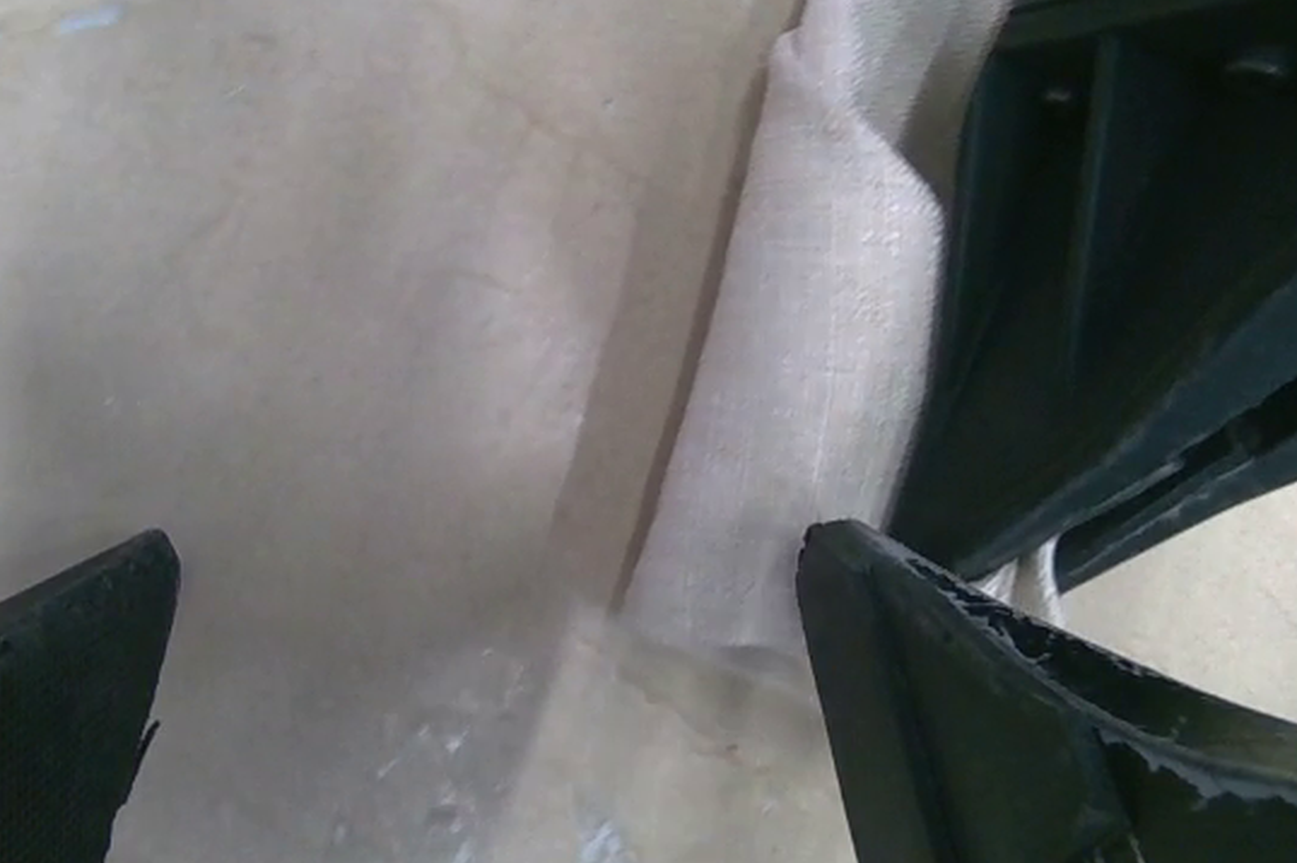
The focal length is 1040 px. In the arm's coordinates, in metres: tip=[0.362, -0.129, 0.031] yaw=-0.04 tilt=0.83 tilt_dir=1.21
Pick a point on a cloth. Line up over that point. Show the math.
Cloth: pixel (808, 384)
Going straight down, the gripper lands at: (466, 523)
Offset right in the image ≈ 0.048 m
Offset up in the image ≈ 0.023 m
Image right, in the arm's axes = (cos(yaw), sin(yaw)) = (cos(-0.04), sin(-0.04)) = (0.999, -0.040)
Image up, in the arm's axes = (-sin(yaw), cos(yaw)) = (0.040, 0.999)
Move = offset right * image right + offset up * image up = 0.048 * (0.999, -0.040) + 0.023 * (0.040, 0.999) = (0.049, 0.021) m
Goal = tip + move = (0.362, -0.129) + (0.049, 0.021) = (0.411, -0.108) m
Length of the move = sqrt(0.049^2 + 0.021^2) = 0.053 m
Lined up before moving (within 0.02 m)? 0.053 >= 0.02, so no
